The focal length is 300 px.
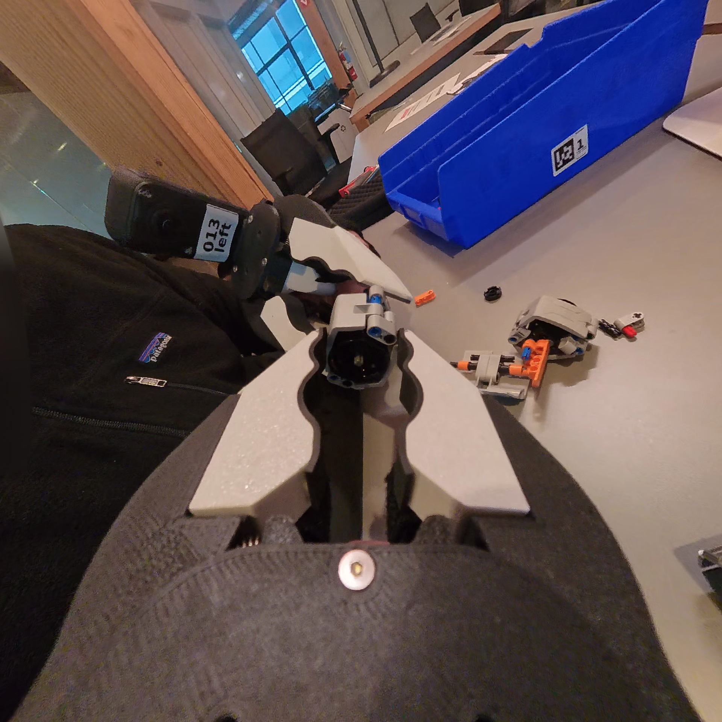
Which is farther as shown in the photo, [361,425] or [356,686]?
[361,425]

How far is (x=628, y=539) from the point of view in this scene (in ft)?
0.476

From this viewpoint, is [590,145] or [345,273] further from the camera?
[590,145]

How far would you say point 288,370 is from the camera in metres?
0.102

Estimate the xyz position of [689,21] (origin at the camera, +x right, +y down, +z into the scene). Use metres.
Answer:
(0.298, -0.308, 0.275)

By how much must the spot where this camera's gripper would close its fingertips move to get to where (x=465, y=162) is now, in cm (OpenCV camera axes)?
(10.1, -17.9, 14.3)

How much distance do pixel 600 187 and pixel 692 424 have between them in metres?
0.269

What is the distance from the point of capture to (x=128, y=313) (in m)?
0.287

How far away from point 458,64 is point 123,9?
4.271 feet

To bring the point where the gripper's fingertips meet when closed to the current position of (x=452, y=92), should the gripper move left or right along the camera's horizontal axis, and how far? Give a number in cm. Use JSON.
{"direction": "right", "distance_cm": 30.2}

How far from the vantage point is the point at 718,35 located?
365mm

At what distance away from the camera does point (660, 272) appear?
21.9cm

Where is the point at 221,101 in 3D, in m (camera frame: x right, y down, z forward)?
(-1.710, -3.174, 3.708)

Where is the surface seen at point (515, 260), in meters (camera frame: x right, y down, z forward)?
(0.158, -0.103, 0.309)

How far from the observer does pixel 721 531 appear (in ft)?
0.432

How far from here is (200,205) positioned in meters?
0.202

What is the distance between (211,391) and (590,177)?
0.455 m

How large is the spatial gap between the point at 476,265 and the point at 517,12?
15.041 ft

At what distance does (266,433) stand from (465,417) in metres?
0.054

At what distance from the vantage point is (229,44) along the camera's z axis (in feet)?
13.742

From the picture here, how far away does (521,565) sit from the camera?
0.177 feet

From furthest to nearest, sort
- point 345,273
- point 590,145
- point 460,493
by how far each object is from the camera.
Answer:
point 590,145, point 345,273, point 460,493

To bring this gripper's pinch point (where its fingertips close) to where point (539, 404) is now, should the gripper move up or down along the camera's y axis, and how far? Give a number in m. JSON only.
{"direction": "down", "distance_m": 0.044}

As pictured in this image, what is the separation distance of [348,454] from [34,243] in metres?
0.336

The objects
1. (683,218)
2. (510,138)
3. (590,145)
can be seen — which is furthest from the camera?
(590,145)

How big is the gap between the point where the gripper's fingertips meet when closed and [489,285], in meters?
0.210

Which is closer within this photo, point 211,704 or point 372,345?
point 211,704
